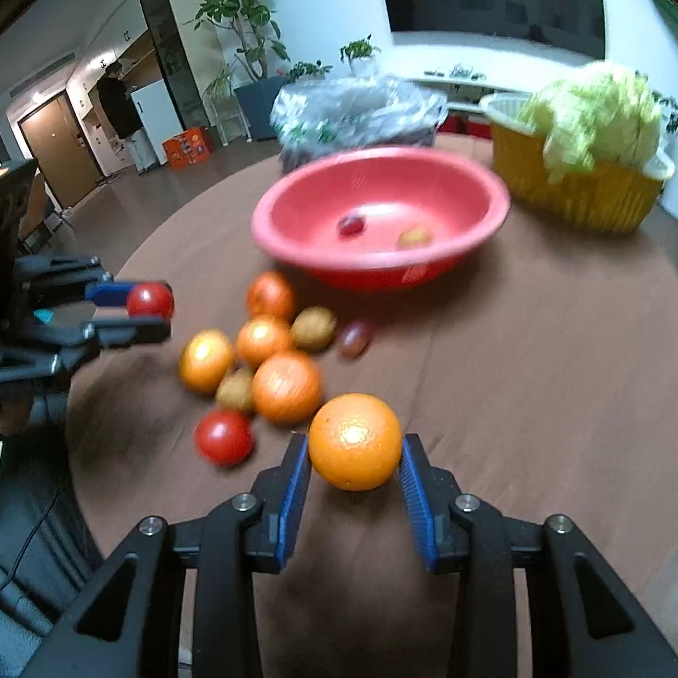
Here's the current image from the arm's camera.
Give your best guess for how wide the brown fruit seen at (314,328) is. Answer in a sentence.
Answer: For the brown fruit seen at (314,328), the width is 2.7cm.
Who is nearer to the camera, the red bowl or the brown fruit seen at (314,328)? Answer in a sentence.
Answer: When the red bowl and the brown fruit seen at (314,328) are compared by distance to the camera, the closer is the brown fruit.
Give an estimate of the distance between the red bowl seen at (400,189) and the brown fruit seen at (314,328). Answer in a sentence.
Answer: The red bowl seen at (400,189) and the brown fruit seen at (314,328) sit about 18.9cm from each other.
